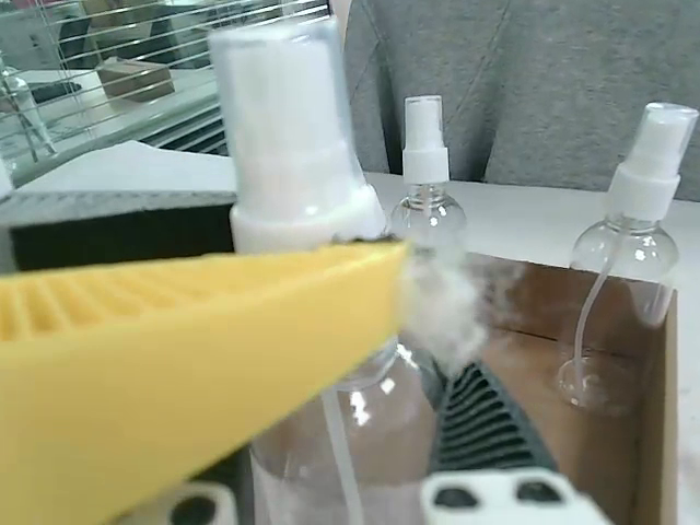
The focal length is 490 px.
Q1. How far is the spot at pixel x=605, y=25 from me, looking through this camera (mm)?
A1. The spot at pixel x=605, y=25 sits 382 mm from the camera.

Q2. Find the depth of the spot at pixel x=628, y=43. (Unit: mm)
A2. Measured from the camera, the spot at pixel x=628, y=43 is 383 mm away.

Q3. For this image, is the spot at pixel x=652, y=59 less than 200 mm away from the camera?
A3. No

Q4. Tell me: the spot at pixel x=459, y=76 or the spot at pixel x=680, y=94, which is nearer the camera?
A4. The nearer to the camera, of the spot at pixel x=459, y=76 and the spot at pixel x=680, y=94, is the spot at pixel x=680, y=94.

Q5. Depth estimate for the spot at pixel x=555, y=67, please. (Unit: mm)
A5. From the viewpoint of this photo, the spot at pixel x=555, y=67 is 417 mm away.

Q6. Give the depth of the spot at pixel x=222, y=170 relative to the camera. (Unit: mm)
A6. The camera is separated from the spot at pixel x=222, y=170 by 596 mm.

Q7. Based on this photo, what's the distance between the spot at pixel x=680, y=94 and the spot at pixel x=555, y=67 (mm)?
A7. As the crow flies, the spot at pixel x=680, y=94 to the spot at pixel x=555, y=67 is 99 mm.

